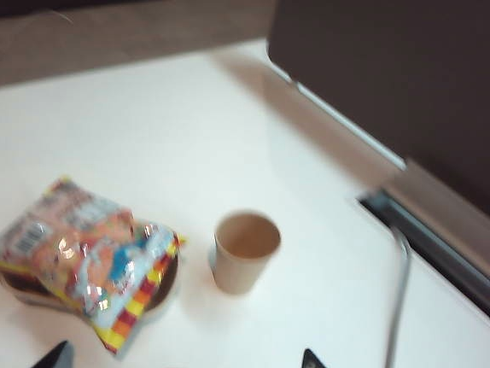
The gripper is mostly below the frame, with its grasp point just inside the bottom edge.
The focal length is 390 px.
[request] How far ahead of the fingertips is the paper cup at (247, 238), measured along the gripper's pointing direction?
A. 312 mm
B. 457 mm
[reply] A
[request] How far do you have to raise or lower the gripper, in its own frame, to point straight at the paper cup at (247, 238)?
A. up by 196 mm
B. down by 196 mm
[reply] B
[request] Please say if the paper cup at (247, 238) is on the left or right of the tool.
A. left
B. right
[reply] B
